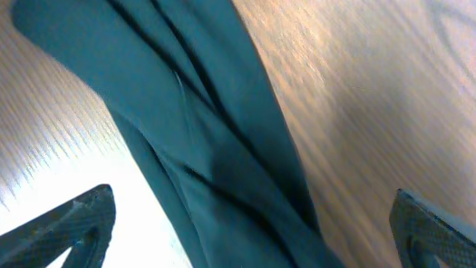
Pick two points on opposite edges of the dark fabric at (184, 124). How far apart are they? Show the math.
Actual size ~ 12.3 cm
Edge pixels: (136, 161), (262, 66)
Size in pixels = sqrt((262 - 136)**2 + (161 - 66)**2) = 158 px
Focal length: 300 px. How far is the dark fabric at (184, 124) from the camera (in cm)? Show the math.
Distance from the camera = focal length * actual size / size in pixels = 300 * 12.3 / 158 = 23.4 cm
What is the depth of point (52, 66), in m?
0.220
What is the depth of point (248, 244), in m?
0.204
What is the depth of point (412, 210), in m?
0.082
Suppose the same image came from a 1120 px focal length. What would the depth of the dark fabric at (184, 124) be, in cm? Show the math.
Distance from the camera = focal length * actual size / size in pixels = 1120 * 12.3 / 158 = 87.2 cm
